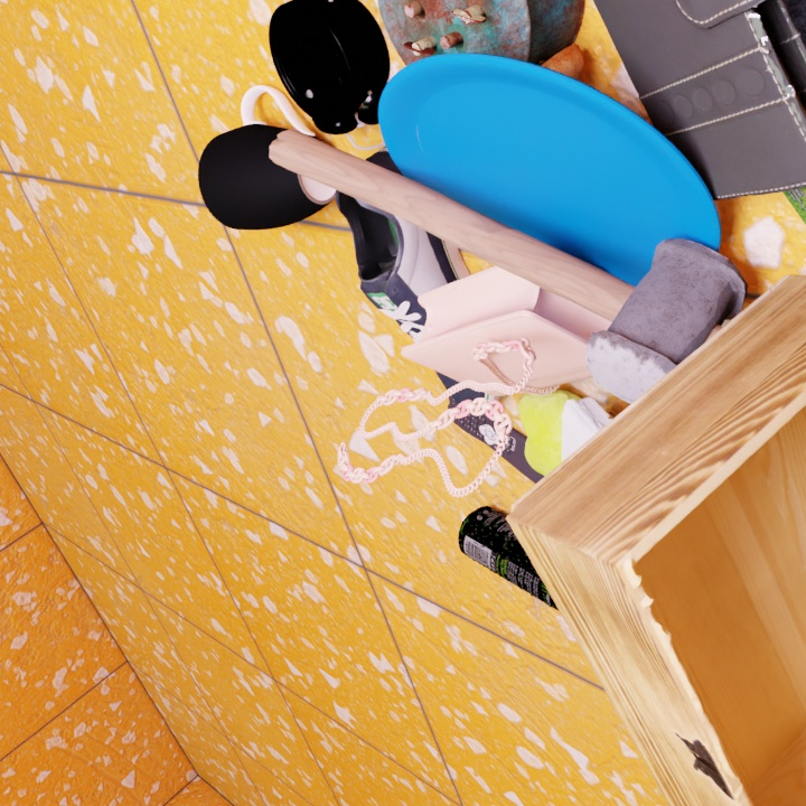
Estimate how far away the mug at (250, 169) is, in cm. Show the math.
Edges: (267, 85), (267, 229)
Real size: about 12.0 cm
Size in pixels = 229 - 85 = 144 px
Focal length: about 1030 px
Depth = focal length * real size / size in pixels = 1030 * 12.0 / 144 = 85.8 cm
